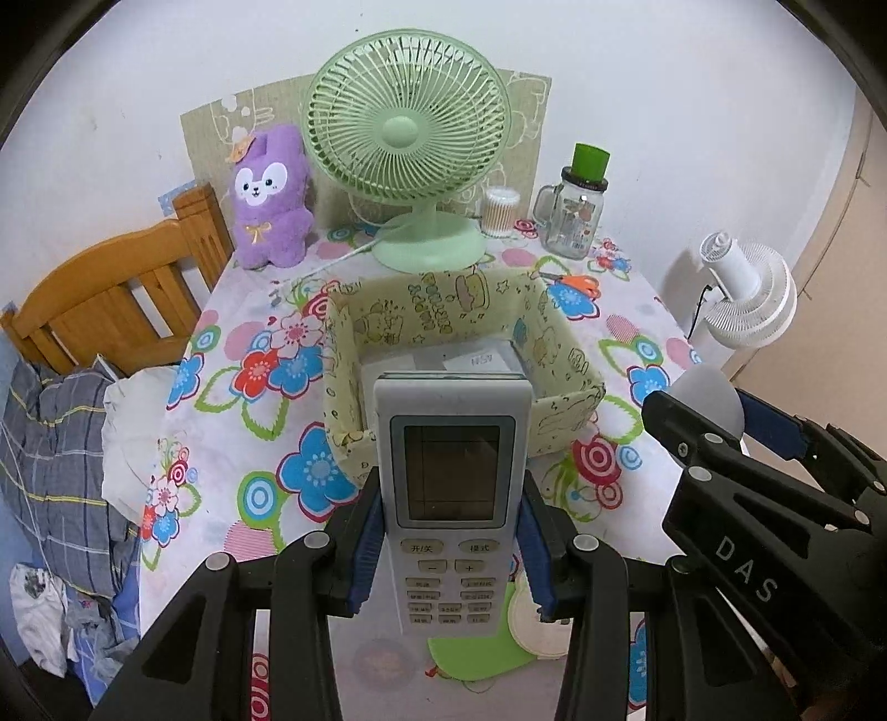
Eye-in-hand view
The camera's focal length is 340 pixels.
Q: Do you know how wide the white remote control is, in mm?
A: 42
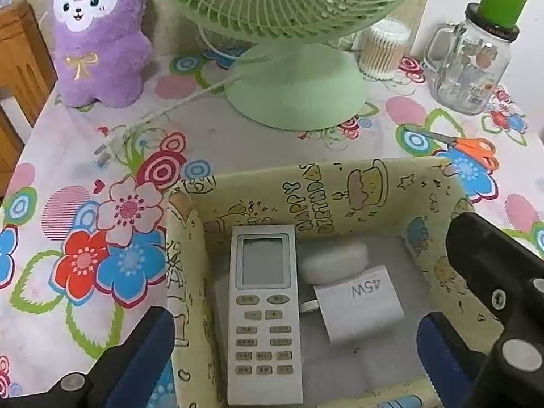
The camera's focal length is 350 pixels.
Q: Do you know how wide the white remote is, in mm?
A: 43
